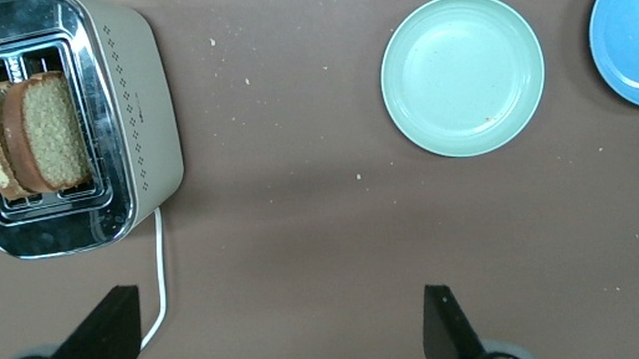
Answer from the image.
Would you mind estimating how wide the slice at pixel (45, 144) is? Give it in centimetres. Answer in JSON. Answer: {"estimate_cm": 7}
Check the length of the slice at pixel (45, 144). Give it in centimetres. Answer in JSON. Answer: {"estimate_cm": 10}
Give me the range from the camera to the mint-green plate. Give it in centimetres. Answer in JSON. Answer: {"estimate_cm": 60}
Calculate the distance from the mint-green plate at pixel (463, 67) to the slice at pixel (45, 144). Give it in centimetres. Answer in JSON. Answer: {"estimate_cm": 47}
